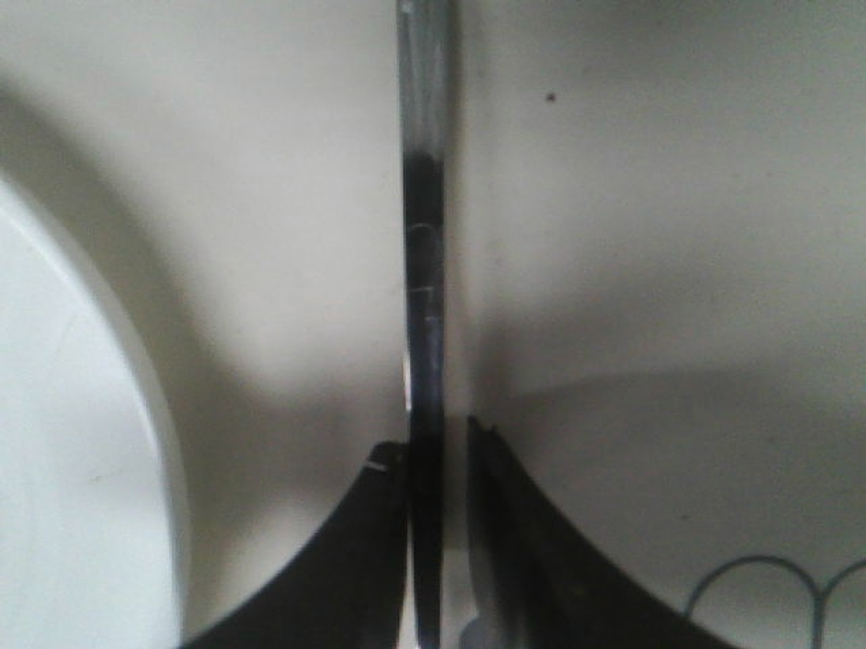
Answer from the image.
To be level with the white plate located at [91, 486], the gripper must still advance one centimetre.
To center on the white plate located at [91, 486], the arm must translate left.
